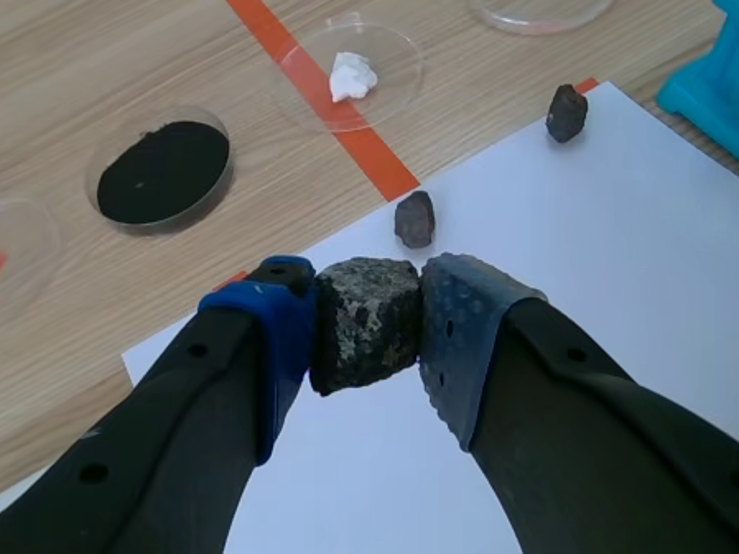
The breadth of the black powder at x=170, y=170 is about 8.3 cm.
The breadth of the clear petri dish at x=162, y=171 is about 8.8 cm.
